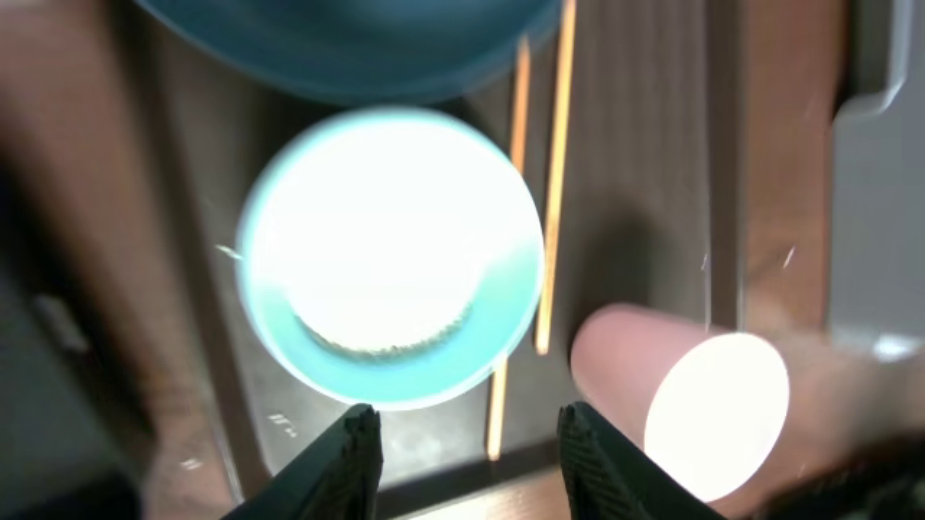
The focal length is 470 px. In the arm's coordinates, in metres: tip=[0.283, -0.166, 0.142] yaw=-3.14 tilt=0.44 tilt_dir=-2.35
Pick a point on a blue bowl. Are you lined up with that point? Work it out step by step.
Blue bowl: pixel (409, 382)
Going straight down, the gripper lands at: (375, 291)
Gap right in the picture ≈ 0.012 m
Gap up in the picture ≈ -0.039 m
Picture right, in the arm's axes = (cos(yaw), sin(yaw)) = (cos(-3.14), sin(-3.14)) = (-1.000, -0.002)
Picture up, in the arm's axes = (-sin(yaw), cos(yaw)) = (0.002, -1.000)
Move = gap right × picture right + gap up × picture up = 0.012 × (-1.000, -0.002) + (-0.039) × (0.002, -1.000) = (-0.012, 0.039) m
New position = tip + move = (0.283, -0.166) + (-0.012, 0.039) = (0.271, -0.127) m
Distance to move = √((-0.012)² + 0.039²) = 0.041 m
Lined up (within 0.02 m)? 0.041 ≥ 0.02, so no
